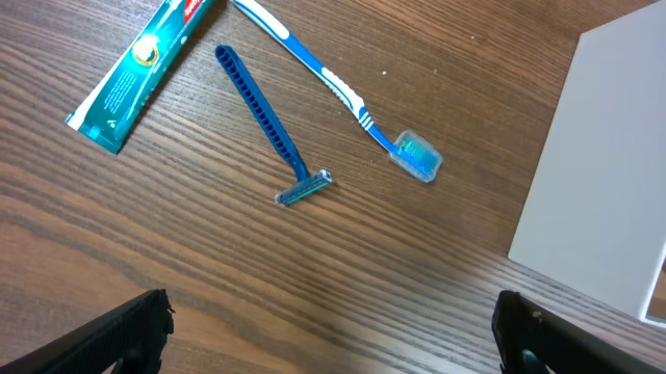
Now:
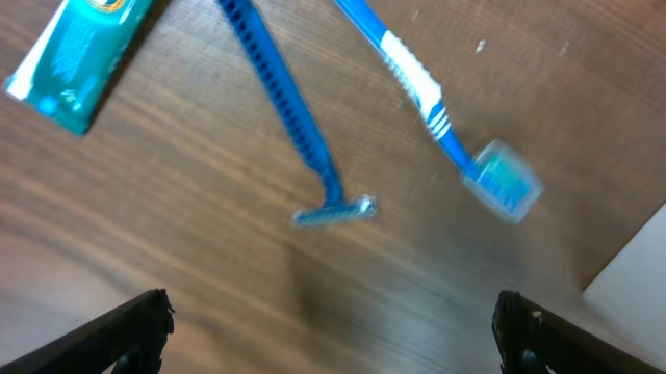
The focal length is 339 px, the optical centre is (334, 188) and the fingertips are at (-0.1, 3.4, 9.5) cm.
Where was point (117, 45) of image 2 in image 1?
[148, 87]
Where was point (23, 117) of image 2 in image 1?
[71, 145]
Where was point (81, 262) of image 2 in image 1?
[106, 259]
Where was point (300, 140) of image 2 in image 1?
[275, 140]
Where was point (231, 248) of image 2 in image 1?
[229, 231]
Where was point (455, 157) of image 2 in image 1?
[381, 141]
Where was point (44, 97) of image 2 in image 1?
[92, 126]
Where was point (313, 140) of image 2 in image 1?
[285, 139]
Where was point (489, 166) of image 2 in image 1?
[405, 145]
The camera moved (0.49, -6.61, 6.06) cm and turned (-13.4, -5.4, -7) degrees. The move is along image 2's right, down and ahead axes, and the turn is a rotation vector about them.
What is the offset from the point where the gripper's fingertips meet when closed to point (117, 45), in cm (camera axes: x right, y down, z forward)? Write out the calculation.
Same point in image 1: (148, 87)
Lens distortion: small
With the camera's turn undone = (148, 87) rotated by (13.4, 5.4, 7) degrees = (189, -23)
Shift in x = 189 − 117 = 72 px
Pixels from centre = 189 − 334 = -145 px
Depth = (focal length × move right − pixels from centre × move ahead) ÷ shift = (339 × 0.49 − (-145) × 6.06) ÷ 72 = (166.11 − (-878.7)) ÷ 72 = 1044.81 ÷ 72 = 14.5 cm
Right of the camera ≈ -9.5 cm
Down from the camera ≈ -6.2 cm
From the fingertips = (right, down, depth) − fingertips = (-9.5, -6.2, 14.5) − (-0.1, 3.4, 9.5) = (-9.4, -9.6, 5.0) cm
Between the fingers? no
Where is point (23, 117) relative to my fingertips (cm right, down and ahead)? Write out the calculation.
Same point in image 1: (71, 145)
Lens distortion: small
With the camera's turn undone = (71, 145) rotated by (13.4, 5.4, 7) degrees = (115, 36)
Shift in x = 115 − 23 = 92 px
Pixels from centre = 115 − 334 = -219 px
Depth = (focal length × move right − pixels from centre × move ahead) ÷ shift = (339 × 0.49 − (-219) × 6.06) ÷ 92 = (166.11 − (-1327.14)) ÷ 92 = 1493.25 ÷ 92 = 16.2 cm
Right of the camera ≈ -15.1 cm
Down from the camera ≈ -3.4 cm
From the fingertips = (right, down, depth) − fingertips = (-15.1, -3.4, 16.2) − (-0.1, 3.4, 9.5) = (-15.0, -6.8, 6.7) cm
Between the fingers? no
